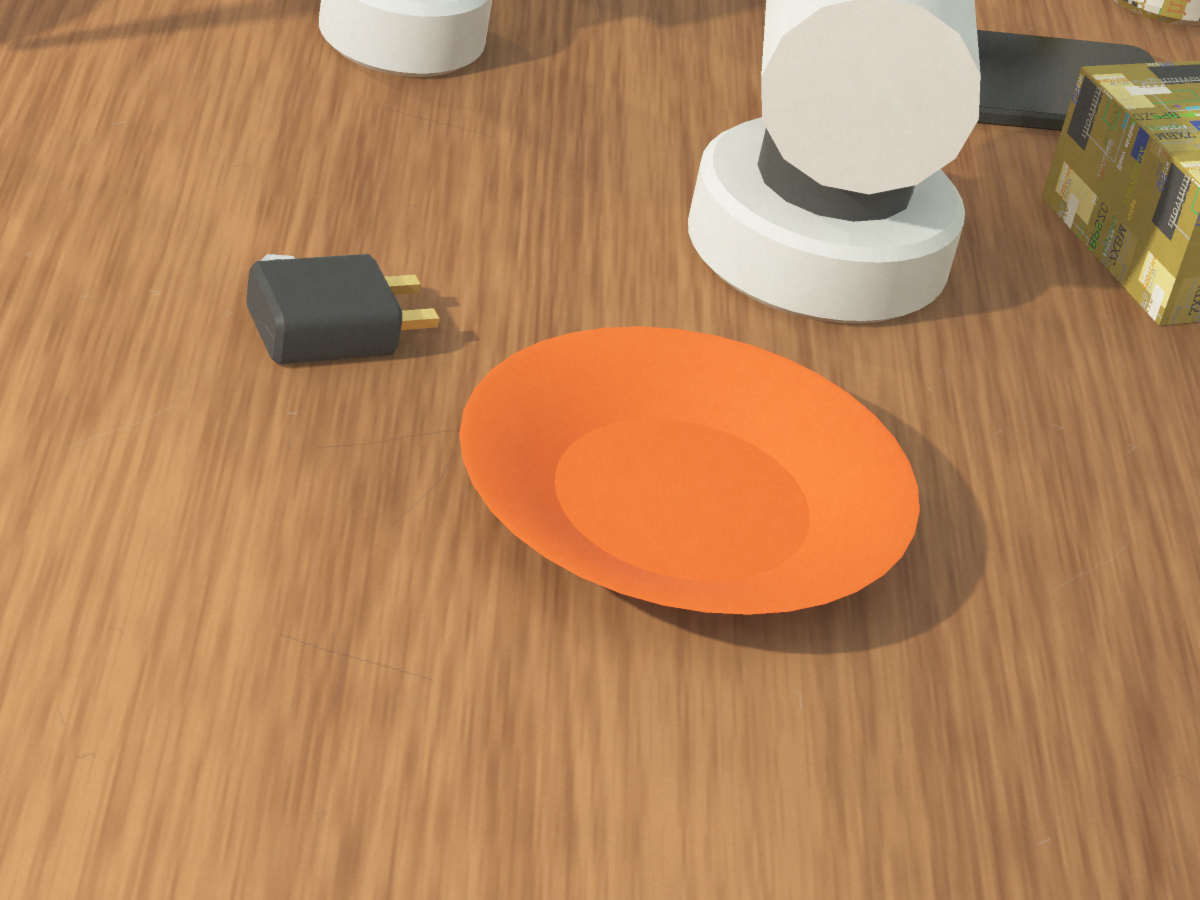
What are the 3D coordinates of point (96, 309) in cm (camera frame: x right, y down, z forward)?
(-18.0, -5.0, 92.8)

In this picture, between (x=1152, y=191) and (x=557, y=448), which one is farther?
(x=1152, y=191)

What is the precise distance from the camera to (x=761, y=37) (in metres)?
1.184

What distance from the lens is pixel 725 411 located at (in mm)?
929

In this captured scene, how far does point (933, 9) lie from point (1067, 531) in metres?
0.193

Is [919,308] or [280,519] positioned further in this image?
[919,308]

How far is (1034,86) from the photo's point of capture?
117.2 cm

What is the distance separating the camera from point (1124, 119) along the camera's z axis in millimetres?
1046

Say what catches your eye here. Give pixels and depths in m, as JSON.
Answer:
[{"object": "charger", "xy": [331, 308], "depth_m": 0.914}]

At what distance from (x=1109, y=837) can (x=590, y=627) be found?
6.88 inches

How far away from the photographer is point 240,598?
32.14 inches

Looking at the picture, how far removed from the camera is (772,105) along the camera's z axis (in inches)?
37.59

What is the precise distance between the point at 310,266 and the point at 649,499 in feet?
0.506

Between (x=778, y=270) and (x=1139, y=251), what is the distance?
0.526 feet

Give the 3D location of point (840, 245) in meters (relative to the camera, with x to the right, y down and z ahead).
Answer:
(0.091, -0.077, 0.981)

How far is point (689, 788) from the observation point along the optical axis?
0.781m

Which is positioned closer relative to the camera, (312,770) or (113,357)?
(312,770)

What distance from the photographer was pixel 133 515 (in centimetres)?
84.0
